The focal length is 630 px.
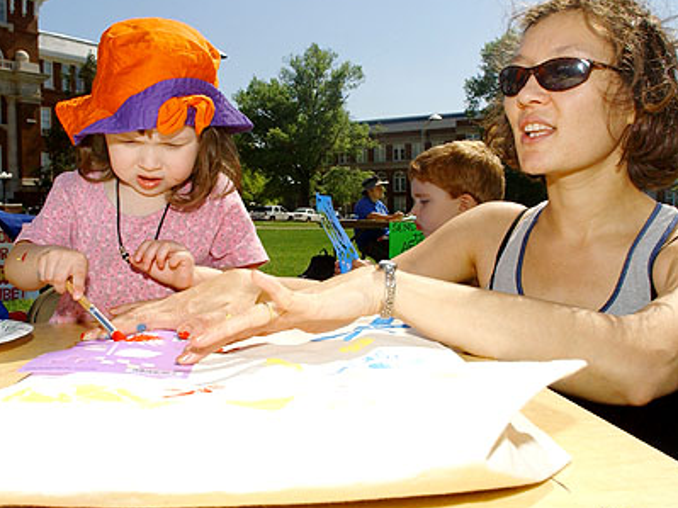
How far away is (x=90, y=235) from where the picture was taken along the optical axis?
2214 mm

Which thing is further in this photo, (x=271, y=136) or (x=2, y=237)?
(x=271, y=136)

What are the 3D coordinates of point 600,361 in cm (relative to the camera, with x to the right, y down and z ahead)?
(46, 19, 114)

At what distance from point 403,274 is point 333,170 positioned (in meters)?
49.8

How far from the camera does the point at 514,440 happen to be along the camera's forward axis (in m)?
0.79

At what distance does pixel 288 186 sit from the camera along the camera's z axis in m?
48.6

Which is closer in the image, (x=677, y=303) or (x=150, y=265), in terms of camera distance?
(x=677, y=303)

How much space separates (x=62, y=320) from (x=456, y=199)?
2405mm

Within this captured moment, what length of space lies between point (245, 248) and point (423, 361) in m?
1.32

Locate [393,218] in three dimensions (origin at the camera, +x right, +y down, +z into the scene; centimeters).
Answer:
(67, -45, 778)

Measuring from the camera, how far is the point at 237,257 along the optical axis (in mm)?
2349

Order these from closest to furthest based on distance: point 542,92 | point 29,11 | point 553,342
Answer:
point 553,342, point 542,92, point 29,11

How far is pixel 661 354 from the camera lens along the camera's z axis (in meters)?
1.15

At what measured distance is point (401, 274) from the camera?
140cm

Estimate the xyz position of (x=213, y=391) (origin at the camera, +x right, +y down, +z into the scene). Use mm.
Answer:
(-180, 196, 899)

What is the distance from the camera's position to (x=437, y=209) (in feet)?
12.5

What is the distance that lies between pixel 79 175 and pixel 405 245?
7.33 ft

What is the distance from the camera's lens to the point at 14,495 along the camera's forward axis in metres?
0.60

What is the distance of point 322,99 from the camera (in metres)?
48.6

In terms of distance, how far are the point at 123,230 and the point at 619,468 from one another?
1842 millimetres

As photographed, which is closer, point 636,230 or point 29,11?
point 636,230

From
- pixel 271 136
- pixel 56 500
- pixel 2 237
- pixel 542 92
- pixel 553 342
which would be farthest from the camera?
pixel 271 136

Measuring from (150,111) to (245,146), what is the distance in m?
46.6
